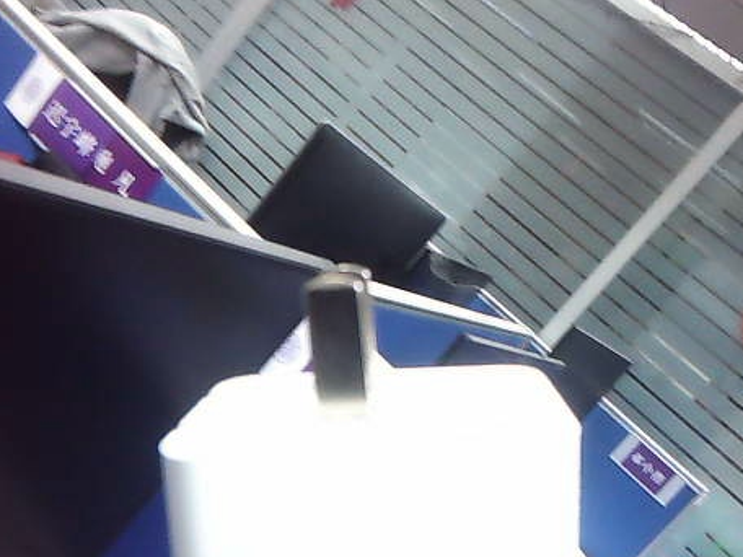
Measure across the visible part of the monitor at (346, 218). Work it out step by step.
Actual size ≈ 28.2 cm
Opposite edges: (286, 172), (410, 267)
Apparent size = √((410 - 286)² + (267 - 172)²) = 156 px
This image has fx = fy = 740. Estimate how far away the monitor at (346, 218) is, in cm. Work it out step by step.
Distance from the camera = focal length · actual size / apparent size = 740 · 28.2 / 156 = 133.8 cm
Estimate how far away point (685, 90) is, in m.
1.752
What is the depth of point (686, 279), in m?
1.698
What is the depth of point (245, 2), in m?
2.115
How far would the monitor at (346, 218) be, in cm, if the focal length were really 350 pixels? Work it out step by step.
Distance from the camera = focal length · actual size / apparent size = 350 · 28.2 / 156 = 63.3 cm
